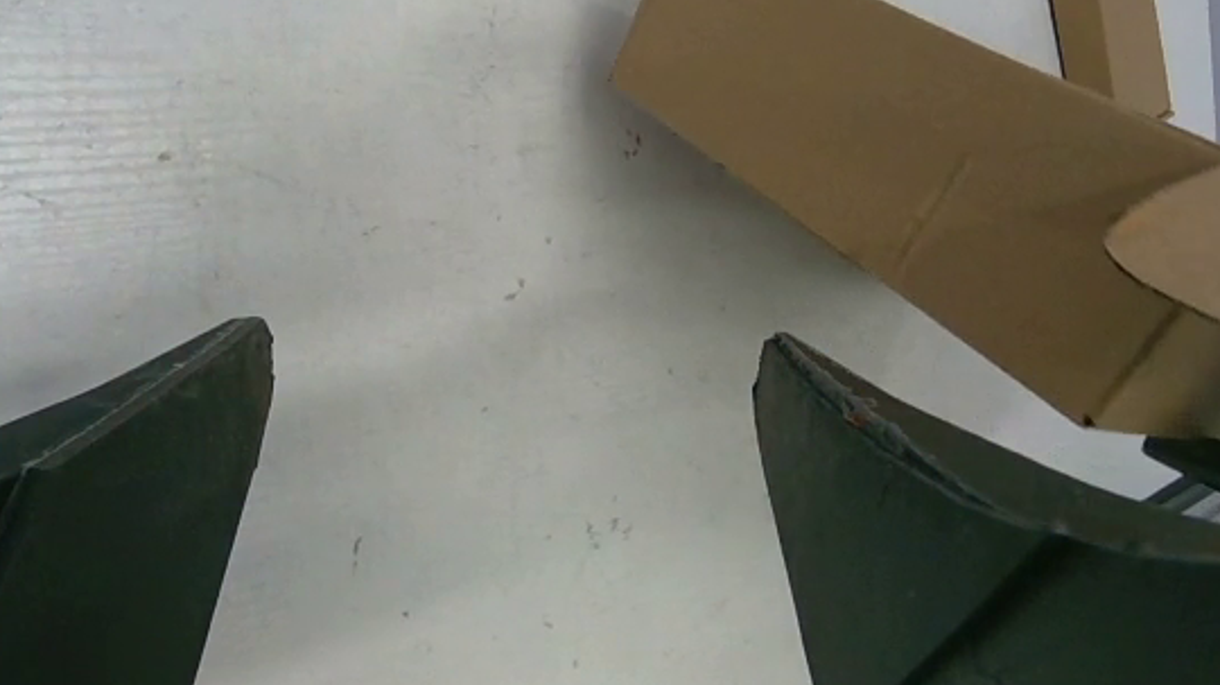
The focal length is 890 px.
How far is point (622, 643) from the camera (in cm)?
34.8
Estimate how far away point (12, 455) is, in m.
0.089
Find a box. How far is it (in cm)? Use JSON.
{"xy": [963, 172], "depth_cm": 21.3}
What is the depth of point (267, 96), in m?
0.270
